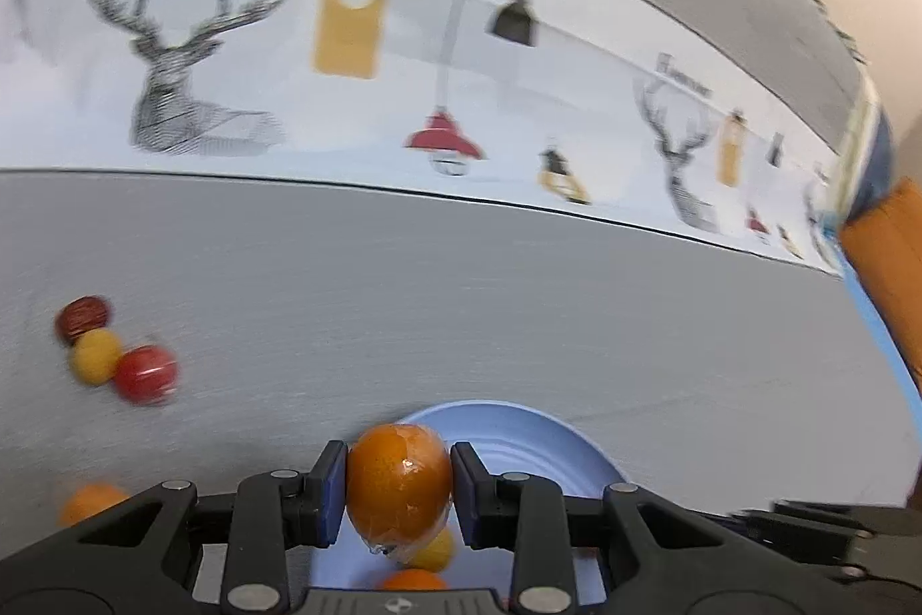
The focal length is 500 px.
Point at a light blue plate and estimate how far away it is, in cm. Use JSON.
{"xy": [511, 436], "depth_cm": 27.2}
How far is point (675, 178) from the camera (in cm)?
58.4
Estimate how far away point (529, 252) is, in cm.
40.2
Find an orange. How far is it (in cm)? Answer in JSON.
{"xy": [396, 466], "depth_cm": 13.0}
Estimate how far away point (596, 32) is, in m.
0.46
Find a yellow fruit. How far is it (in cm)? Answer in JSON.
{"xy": [96, 352], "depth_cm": 20.8}
